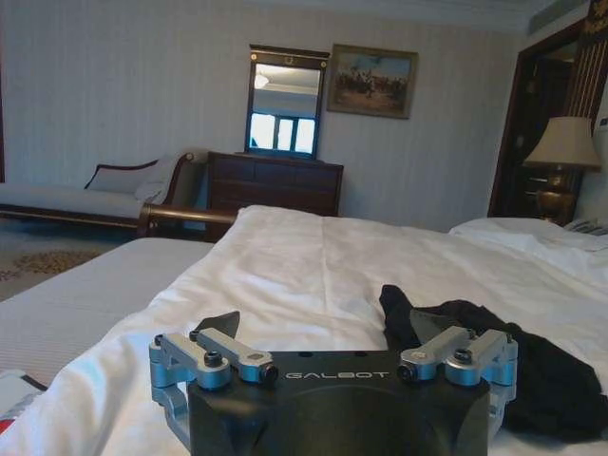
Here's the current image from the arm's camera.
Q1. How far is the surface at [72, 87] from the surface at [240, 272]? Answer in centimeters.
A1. 381cm

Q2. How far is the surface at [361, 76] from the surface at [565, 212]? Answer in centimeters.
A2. 210cm

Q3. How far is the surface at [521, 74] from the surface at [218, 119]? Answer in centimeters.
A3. 285cm

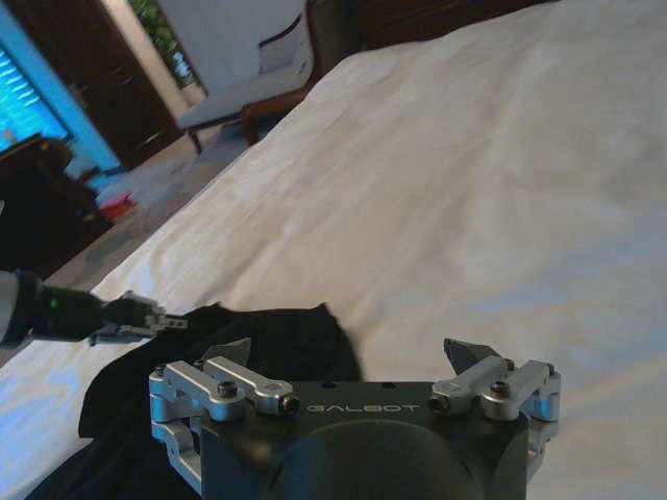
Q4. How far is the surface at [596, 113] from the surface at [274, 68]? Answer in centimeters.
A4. 365cm

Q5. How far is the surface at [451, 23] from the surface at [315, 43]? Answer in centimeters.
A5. 89cm

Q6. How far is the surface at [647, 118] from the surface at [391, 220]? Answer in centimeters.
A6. 33cm

